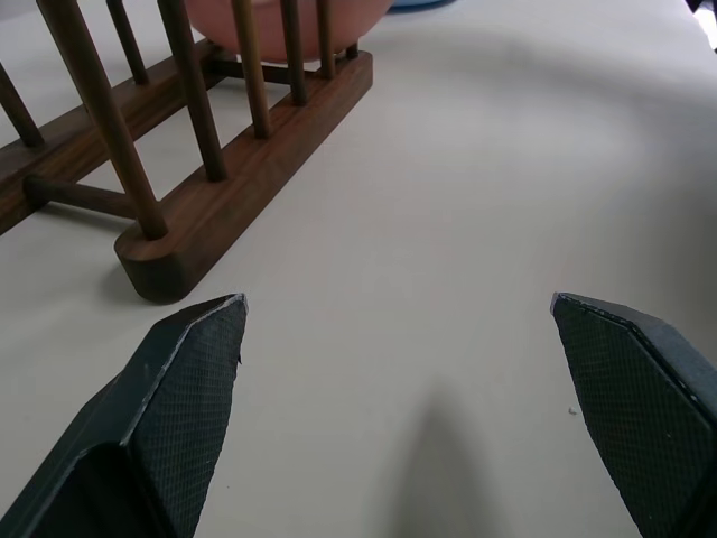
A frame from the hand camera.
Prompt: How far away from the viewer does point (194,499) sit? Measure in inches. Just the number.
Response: 2.8

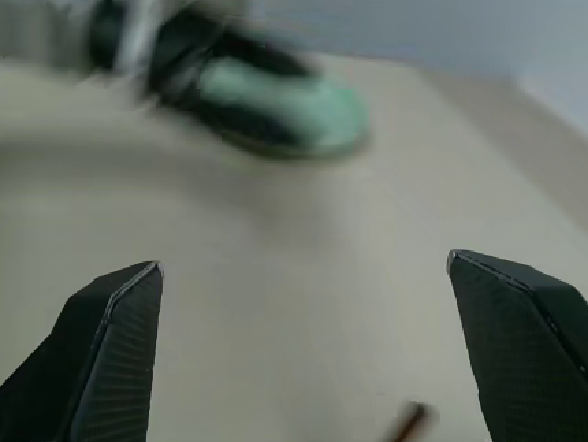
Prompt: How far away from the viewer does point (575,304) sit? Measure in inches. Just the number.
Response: 3.0

